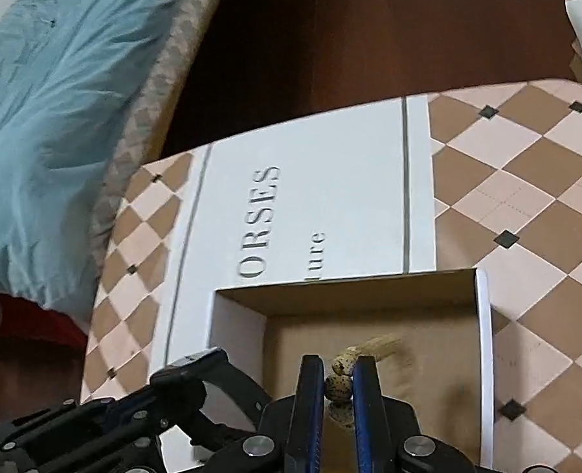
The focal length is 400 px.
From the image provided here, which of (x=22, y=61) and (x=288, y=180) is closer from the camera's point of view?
(x=288, y=180)

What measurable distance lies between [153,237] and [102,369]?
16.1 centimetres

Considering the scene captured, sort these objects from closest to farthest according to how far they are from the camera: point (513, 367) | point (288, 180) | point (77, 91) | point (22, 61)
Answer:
point (513, 367) → point (288, 180) → point (77, 91) → point (22, 61)

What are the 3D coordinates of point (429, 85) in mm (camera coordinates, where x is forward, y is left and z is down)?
(917, -340, -389)

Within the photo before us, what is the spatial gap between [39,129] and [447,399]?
0.576m

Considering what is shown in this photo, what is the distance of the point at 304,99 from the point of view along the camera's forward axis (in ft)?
3.592

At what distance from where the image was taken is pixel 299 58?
1194 mm

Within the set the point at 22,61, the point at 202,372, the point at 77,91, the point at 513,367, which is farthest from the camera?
the point at 22,61

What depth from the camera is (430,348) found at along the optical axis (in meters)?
0.250

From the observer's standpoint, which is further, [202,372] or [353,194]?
[353,194]

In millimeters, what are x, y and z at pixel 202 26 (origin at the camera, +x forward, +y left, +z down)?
(793, 207, -468)

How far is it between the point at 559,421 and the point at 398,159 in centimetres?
24.0

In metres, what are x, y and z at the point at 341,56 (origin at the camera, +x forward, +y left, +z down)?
(1.107, -0.139, -0.541)

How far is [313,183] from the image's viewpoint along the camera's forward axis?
0.358 meters

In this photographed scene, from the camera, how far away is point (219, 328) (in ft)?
0.909

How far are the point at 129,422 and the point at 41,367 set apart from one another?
1.469 m

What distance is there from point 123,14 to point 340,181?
573 mm

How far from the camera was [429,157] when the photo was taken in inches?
12.29

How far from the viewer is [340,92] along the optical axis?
3.425 feet

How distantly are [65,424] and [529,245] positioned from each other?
0.309 metres

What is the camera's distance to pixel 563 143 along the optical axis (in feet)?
0.848

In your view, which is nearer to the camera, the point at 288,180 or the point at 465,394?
the point at 465,394

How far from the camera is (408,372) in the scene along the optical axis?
239 mm
